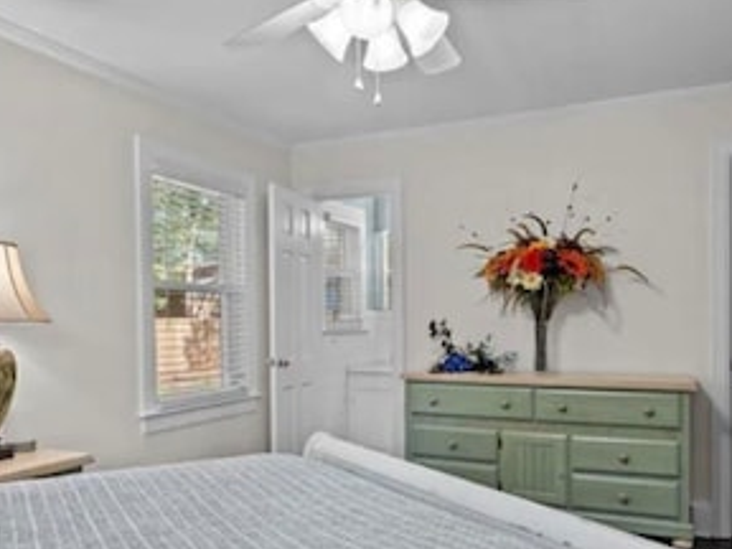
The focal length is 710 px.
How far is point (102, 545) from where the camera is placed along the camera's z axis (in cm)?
124

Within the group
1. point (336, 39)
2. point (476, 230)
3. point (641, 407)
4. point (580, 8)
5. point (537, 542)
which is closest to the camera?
point (537, 542)

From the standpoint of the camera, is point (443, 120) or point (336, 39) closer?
point (336, 39)

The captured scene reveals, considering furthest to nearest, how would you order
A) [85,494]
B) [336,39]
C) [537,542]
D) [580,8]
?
[580,8] > [336,39] > [85,494] > [537,542]

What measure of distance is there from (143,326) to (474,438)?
1.83 metres

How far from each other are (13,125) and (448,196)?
244cm

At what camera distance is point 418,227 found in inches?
178

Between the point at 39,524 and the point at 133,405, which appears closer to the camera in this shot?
the point at 39,524

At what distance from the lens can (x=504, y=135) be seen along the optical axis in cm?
430

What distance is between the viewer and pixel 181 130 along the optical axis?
392cm

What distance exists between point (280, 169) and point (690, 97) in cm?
253

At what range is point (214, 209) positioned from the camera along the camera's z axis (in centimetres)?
419

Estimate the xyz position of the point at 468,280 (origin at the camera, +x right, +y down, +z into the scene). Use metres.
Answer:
(0.64, 0.05, 4.34)

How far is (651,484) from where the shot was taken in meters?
3.34

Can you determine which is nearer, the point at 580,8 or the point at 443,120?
the point at 580,8

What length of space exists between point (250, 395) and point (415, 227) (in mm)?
1471

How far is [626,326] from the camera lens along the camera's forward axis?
3.88m

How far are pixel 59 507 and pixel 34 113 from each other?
211 centimetres

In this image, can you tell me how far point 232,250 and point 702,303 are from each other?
8.74ft

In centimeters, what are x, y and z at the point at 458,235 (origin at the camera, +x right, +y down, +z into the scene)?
(58, -23, 440)

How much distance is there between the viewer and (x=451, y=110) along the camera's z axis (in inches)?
165

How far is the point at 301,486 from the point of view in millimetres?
1640

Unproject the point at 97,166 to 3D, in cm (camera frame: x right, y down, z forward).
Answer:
(-125, -50, 338)
